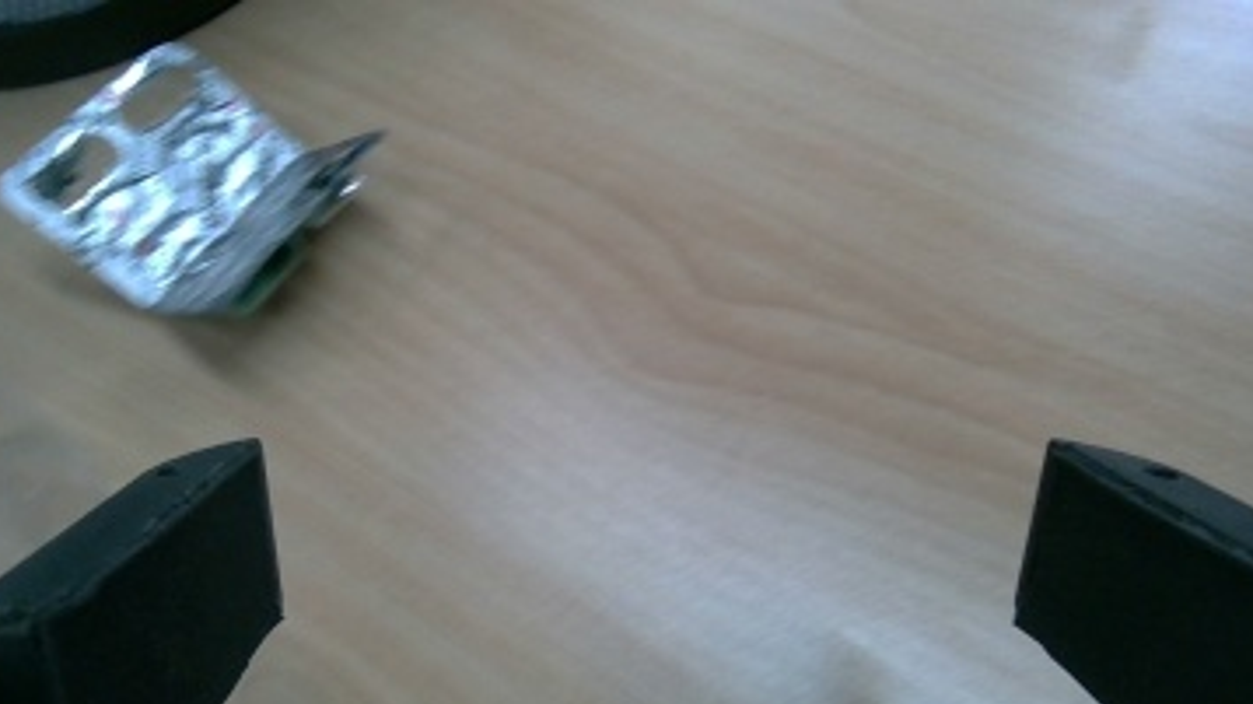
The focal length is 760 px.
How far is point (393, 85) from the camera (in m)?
0.217
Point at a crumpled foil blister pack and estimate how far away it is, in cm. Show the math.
Pixel: (190, 180)
Opposite edges: (94, 95), (303, 254)
Size in pixels = sqrt((303 - 94)**2 + (254 - 95)**2) = 263 px
Real size ~ 6.1 cm
Depth = focal length * real size / size in pixels = 760 * 6.1 / 263 = 17.6 cm
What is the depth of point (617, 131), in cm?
19.9
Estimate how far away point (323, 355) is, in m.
0.173
